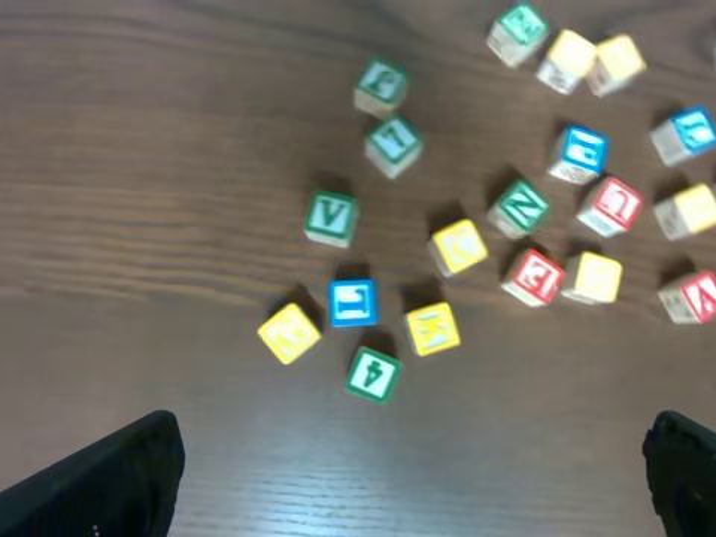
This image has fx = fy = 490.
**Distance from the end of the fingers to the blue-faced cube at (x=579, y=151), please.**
about 32.1 cm

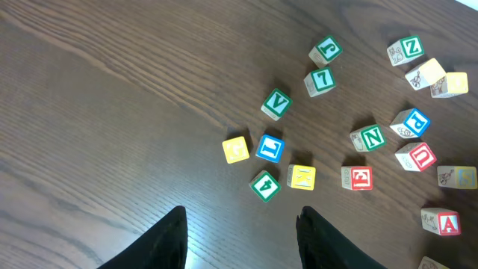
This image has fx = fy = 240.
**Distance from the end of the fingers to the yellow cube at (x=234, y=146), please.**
about 22.7 cm

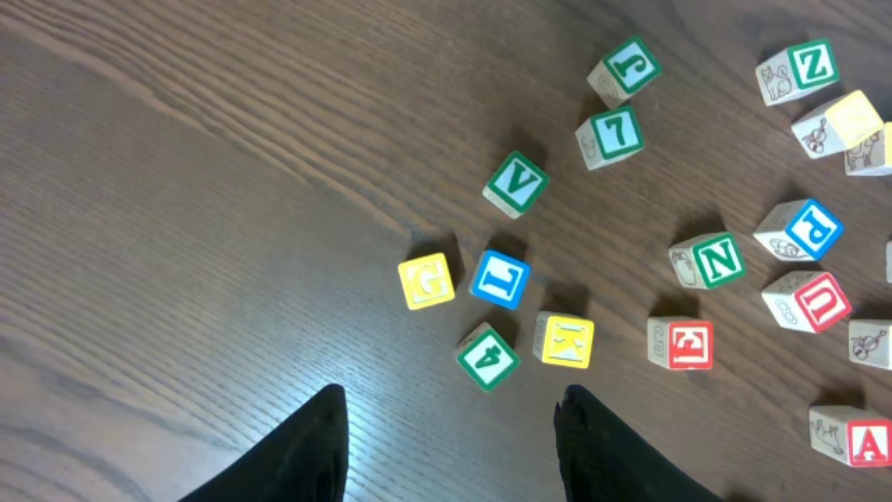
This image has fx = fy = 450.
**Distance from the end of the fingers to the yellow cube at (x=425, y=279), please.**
about 18.9 cm

